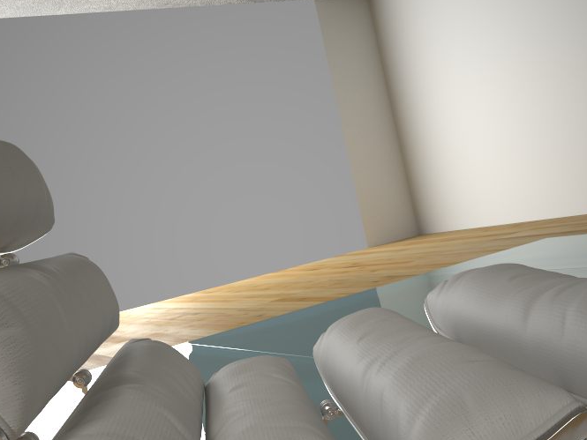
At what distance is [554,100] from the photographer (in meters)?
6.22

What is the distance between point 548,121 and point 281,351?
163 inches

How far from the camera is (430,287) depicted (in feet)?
12.7

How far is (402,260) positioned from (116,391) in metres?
4.97

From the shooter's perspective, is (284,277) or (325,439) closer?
(325,439)

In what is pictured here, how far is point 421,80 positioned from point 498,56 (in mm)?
971

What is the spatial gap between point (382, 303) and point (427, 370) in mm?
3049

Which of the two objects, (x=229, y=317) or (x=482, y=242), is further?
(x=482, y=242)

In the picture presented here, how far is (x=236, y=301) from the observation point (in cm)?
516

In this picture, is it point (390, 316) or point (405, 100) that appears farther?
point (405, 100)

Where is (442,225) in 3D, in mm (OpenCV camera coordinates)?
(1425, 50, 7570)

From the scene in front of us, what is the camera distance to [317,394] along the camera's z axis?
2.17 m

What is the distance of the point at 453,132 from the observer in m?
7.21

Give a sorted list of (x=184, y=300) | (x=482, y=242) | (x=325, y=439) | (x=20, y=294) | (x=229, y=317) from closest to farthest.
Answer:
(x=20, y=294) → (x=325, y=439) → (x=229, y=317) → (x=482, y=242) → (x=184, y=300)

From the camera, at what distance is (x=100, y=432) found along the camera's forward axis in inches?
21.5

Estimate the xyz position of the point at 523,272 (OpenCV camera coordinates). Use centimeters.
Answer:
(25, 6, 87)

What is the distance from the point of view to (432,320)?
1.05 meters

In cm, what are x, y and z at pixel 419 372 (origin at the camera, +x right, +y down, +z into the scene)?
(10, 12, 62)

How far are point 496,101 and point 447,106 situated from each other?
0.60m

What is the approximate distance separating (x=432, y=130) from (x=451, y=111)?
1.07ft

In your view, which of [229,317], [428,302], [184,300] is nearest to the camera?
[428,302]

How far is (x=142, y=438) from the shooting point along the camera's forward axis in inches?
22.0

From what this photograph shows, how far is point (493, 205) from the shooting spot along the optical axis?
6968mm
